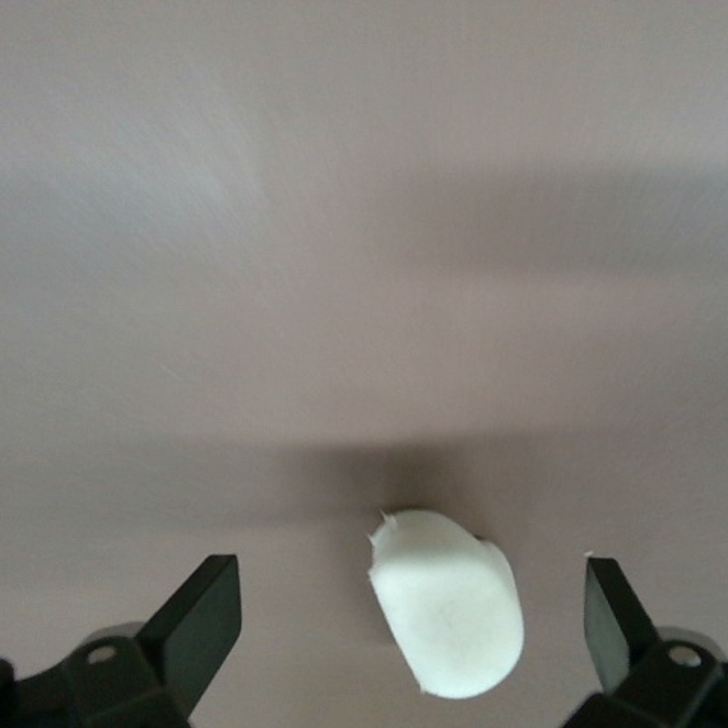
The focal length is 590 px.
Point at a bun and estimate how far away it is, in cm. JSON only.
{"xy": [448, 601], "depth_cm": 18.4}
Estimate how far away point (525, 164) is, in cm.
17.6
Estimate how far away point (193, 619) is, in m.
0.123
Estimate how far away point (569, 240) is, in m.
0.183
